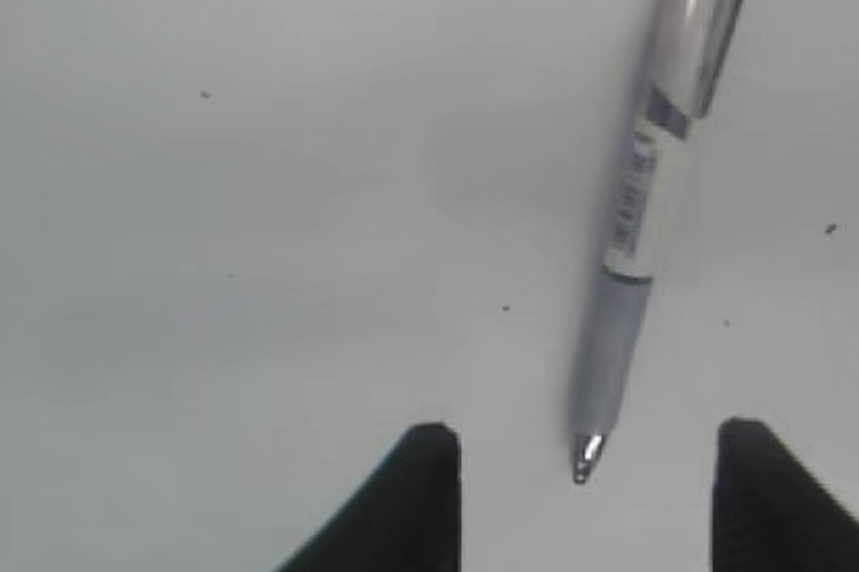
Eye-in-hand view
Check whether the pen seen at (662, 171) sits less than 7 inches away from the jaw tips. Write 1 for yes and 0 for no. 1
